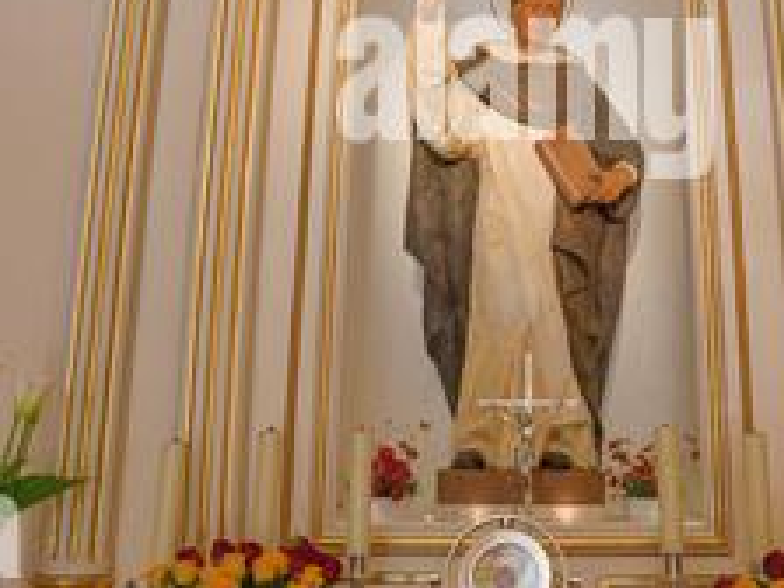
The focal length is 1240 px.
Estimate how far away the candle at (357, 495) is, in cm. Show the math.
Opposite edges: (360, 430), (357, 560)
Physical span: about 33.9 cm
Span in pixels = sqrt((360 - 357)^2 + (560 - 430)^2) = 130 px
Depth = focal length * physical span / span in pixels = 1240 * 33.9 / 130 = 323.4 cm
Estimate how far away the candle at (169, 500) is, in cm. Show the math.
Opposite edges: (179, 437), (164, 562)
Physical span: about 35.8 cm
Span in pixels = sqrt((179 - 164)^2 + (562 - 437)^2) = 126 px
Depth = focal length * physical span / span in pixels = 1240 * 35.8 / 126 = 352.3 cm
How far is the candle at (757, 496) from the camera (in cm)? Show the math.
Opposite edges: (753, 430), (759, 560)
Physical span: about 36.2 cm
Span in pixels = sqrt((759 - 753)^2 + (560 - 430)^2) = 130 px
Depth = focal length * physical span / span in pixels = 1240 * 36.2 / 130 = 345.3 cm
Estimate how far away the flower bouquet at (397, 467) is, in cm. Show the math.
Opposite edges: (394, 440), (394, 503)
Physical span: about 22.1 cm
Span in pixels = 503 - 440 = 63 px
Depth = focal length * physical span / span in pixels = 1240 * 22.1 / 63 = 435.0 cm
